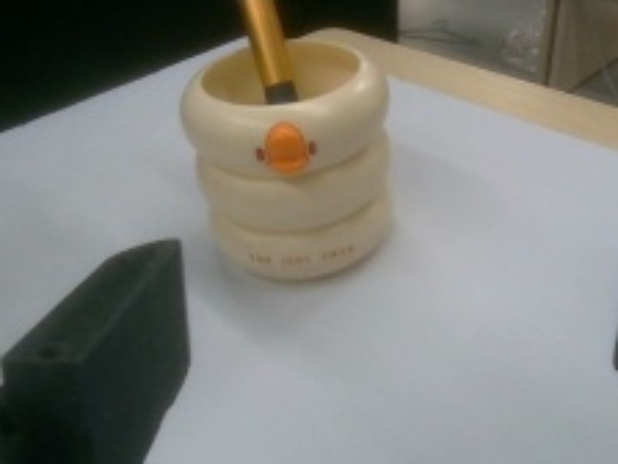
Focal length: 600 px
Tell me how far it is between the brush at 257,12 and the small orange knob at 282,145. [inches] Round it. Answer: Close to 4in.
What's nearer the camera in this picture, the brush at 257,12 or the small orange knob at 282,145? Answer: The small orange knob is in front.
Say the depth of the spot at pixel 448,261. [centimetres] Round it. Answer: Around 32cm.
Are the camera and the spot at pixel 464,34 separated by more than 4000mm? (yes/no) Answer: no
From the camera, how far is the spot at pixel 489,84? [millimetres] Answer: It's 528mm away.
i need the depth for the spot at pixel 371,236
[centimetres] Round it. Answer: 31cm from the camera.
